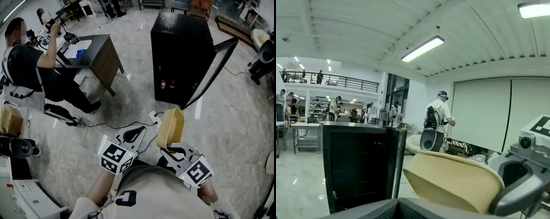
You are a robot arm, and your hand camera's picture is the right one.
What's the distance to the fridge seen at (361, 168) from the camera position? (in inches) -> 25.0 in.
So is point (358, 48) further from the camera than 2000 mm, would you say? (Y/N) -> Y.
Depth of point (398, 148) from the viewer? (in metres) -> 0.660 m.
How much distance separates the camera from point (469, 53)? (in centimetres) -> 279.6 cm.
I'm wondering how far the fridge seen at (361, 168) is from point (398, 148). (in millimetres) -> 288 mm.
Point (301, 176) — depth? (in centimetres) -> 117.7 cm.
